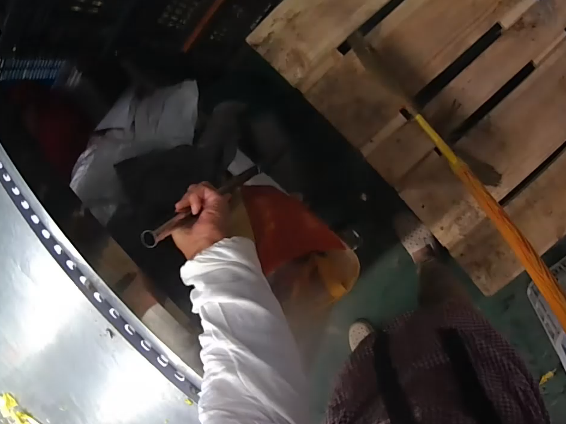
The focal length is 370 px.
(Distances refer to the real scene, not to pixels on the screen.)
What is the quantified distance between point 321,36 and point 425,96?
28.8 cm

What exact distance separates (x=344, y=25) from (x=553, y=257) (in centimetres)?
87.0

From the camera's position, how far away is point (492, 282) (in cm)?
86.9

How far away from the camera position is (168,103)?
0.80 meters

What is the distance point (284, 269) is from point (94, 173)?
452 millimetres

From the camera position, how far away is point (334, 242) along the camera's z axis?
550 mm

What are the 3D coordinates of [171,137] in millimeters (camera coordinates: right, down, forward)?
(-248, -166, 781)

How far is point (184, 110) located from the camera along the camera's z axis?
2.598 ft

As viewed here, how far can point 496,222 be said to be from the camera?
1.468 feet

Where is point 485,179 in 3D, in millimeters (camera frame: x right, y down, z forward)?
(495, -85, 808)

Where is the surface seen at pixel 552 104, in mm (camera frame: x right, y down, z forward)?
(645, -273, 692)

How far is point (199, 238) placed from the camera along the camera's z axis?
0.40 metres

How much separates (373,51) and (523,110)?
0.40 metres

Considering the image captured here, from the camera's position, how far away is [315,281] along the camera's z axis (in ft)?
2.08

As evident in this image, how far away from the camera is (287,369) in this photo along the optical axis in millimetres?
293

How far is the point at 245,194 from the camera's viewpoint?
0.74 m

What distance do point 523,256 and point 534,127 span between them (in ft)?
1.75
